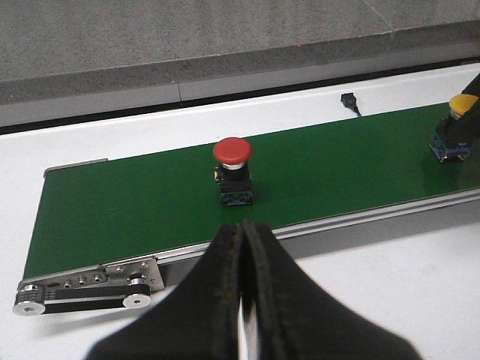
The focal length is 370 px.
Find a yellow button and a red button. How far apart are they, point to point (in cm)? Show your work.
Yellow button: at (460, 104), depth ≈ 38.0 cm
Red button: at (230, 150), depth ≈ 35.2 cm
Difference in the image plane ≈ 24.0 cm
Depth difference = 38.0 - 35.2 = 2.8 cm
Total distance = √(difference in the image plane² + depth difference²) = √(24.0² + 2.8²) = 24.2 cm
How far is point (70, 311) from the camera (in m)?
0.368
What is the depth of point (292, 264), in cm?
8.9
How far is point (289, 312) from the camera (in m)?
0.069
